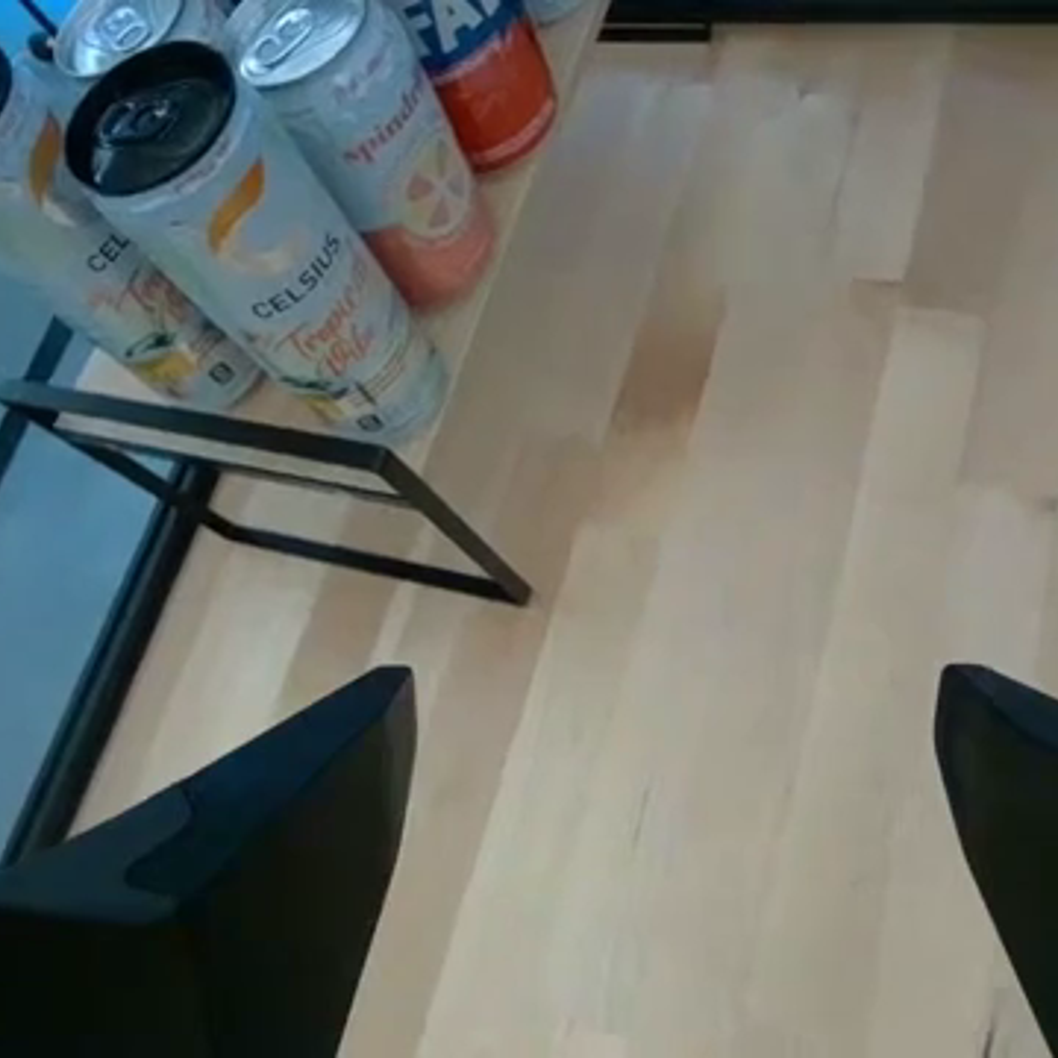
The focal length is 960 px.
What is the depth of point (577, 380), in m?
0.556
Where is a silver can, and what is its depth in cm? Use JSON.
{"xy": [189, 163], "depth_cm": 25.5}
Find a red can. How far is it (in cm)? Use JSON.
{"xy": [489, 63], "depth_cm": 37.8}
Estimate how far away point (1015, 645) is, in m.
0.441
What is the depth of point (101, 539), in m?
1.703
